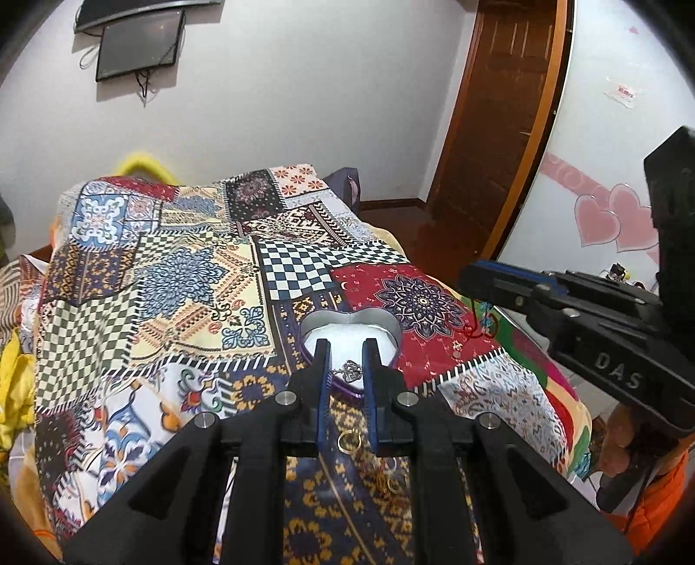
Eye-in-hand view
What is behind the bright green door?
The door is brown, not bright green, and what is behind it can't be seen.
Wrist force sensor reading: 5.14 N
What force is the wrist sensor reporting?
5.14 N
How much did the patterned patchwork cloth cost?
Can't tell from the photo.
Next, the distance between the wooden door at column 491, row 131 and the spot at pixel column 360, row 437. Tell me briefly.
1886 mm or so.
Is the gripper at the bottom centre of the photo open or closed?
It is partly open, with a gap between its two fingers.
